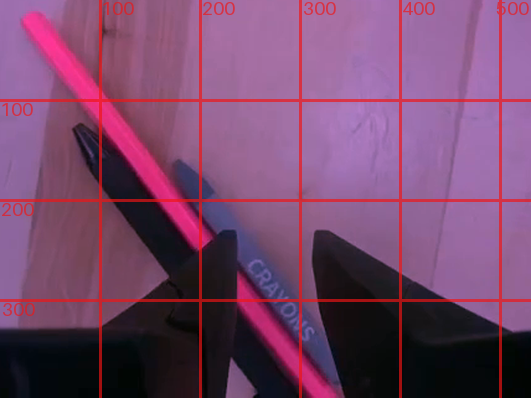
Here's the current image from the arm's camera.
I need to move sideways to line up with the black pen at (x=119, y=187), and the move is 5 cm left.
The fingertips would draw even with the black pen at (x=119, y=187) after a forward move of 2 cm.
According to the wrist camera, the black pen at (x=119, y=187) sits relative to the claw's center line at 1 cm up.
